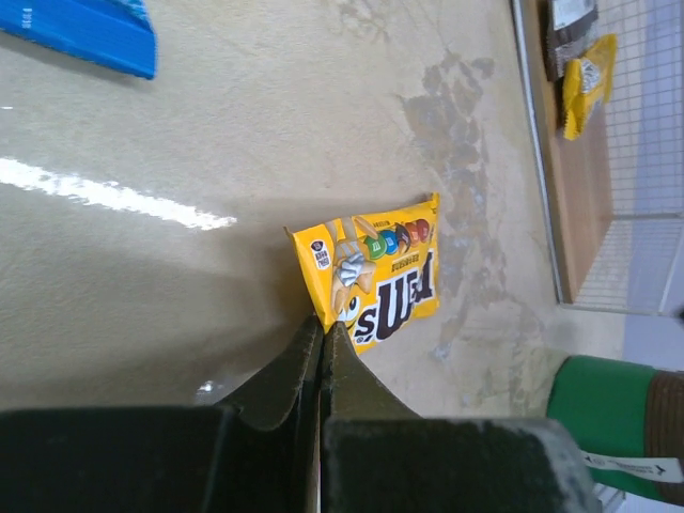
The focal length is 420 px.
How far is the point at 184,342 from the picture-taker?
133 mm

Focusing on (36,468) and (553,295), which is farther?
(553,295)

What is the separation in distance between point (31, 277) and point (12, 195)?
0.020m

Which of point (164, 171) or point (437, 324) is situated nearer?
point (164, 171)

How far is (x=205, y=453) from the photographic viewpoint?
0.032 m

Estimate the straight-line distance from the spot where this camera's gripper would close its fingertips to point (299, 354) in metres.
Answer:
0.042

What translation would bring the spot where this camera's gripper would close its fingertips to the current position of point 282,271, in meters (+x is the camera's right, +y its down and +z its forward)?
(-0.017, -0.020, 0.012)

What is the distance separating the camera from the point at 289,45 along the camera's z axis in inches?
6.23

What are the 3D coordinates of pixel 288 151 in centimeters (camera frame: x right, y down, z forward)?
(-2.3, -4.2, 16.0)

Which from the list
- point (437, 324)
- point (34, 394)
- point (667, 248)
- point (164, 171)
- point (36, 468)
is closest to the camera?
point (36, 468)

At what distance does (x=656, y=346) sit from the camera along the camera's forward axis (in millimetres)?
652

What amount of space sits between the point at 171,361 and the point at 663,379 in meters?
0.395

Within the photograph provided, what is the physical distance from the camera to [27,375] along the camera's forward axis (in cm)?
10.3

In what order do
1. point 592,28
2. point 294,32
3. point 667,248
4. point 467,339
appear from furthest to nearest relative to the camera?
point 667,248 → point 592,28 → point 467,339 → point 294,32

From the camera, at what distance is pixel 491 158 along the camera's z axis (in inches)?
11.29

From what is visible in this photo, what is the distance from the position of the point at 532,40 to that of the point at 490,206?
0.439 ft

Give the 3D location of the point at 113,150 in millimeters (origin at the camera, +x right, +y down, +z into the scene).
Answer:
(-66, -31, 116)

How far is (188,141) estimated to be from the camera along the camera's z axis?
0.131 m

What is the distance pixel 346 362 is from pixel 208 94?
0.098m

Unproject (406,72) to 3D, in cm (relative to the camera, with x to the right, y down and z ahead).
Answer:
(3.0, -9.7, 21.3)

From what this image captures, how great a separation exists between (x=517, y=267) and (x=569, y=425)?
0.550 ft

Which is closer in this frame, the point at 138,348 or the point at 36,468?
the point at 36,468

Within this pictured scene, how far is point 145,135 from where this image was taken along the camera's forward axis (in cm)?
12.2

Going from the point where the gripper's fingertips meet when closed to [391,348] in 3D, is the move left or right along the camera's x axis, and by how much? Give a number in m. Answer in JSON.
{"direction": "right", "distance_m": 0.030}

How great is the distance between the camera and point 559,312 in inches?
16.11

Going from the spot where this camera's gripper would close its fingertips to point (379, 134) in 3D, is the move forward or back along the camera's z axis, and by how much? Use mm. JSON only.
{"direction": "forward", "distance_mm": 51}

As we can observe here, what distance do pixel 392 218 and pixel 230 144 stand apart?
70 millimetres
